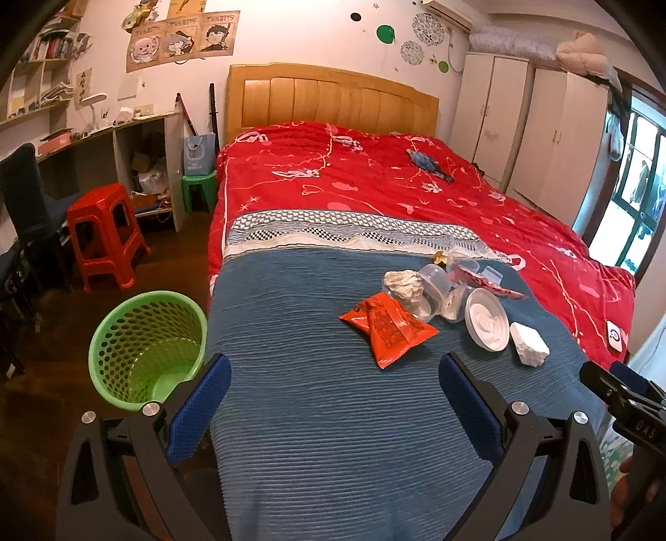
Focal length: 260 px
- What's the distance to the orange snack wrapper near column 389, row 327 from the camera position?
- 29.3 centimeters.
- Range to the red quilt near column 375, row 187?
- 81.8 centimeters, roughly.
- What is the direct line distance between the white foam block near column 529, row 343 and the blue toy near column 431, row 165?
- Approximately 132.8 centimeters.
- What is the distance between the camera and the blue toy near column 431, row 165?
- That's 130.1 centimeters.
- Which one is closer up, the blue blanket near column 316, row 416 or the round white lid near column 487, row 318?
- The blue blanket is nearer.
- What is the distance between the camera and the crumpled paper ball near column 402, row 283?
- That's 34.2 centimeters.
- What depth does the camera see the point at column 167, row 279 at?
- 107.4 centimeters.
